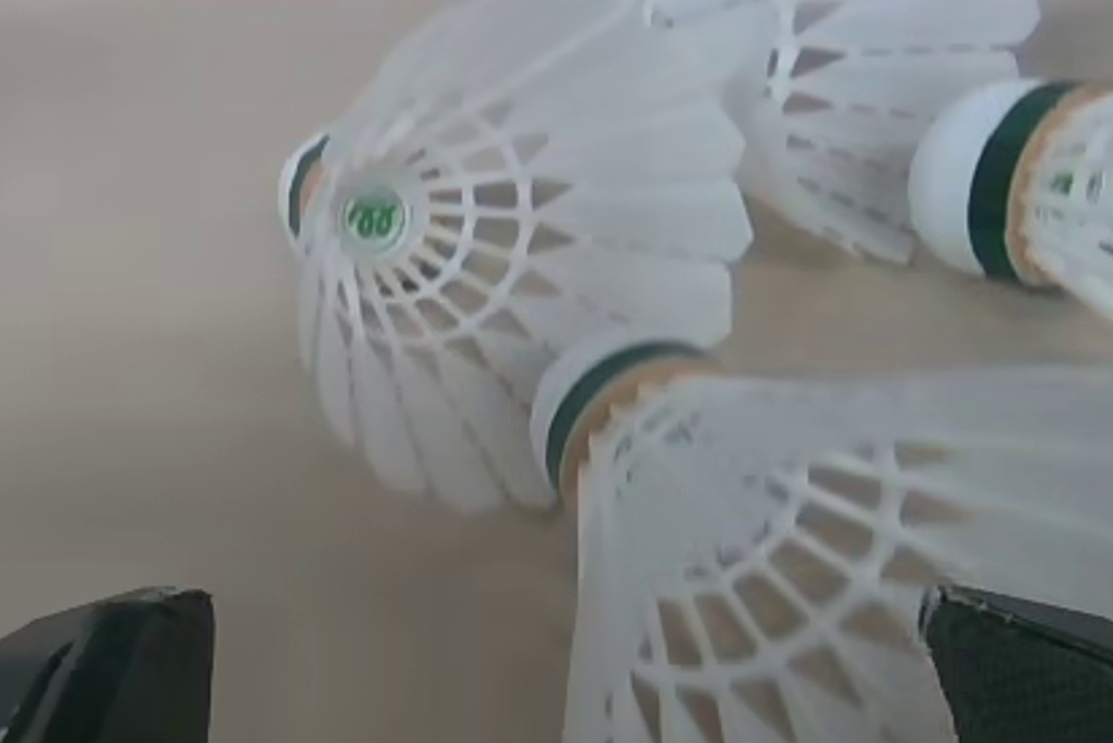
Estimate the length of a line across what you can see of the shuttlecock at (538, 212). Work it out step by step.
Physical span ~ 7.3 cm
Edge pixels: (327, 413), (707, 52)
Apparent span = sqrt((707 - 327)**2 + (413 - 52)**2) = 524 px
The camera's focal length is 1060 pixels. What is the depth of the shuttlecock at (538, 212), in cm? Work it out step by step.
Distance from the camera = focal length * physical span / apparent span = 1060 * 7.3 / 524 = 14.8 cm
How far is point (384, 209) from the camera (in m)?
0.153
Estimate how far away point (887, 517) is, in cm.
11.6
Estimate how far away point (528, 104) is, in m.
0.151
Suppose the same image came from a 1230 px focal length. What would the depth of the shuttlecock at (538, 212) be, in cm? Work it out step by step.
Distance from the camera = focal length * physical span / apparent span = 1230 * 7.3 / 524 = 17.1 cm
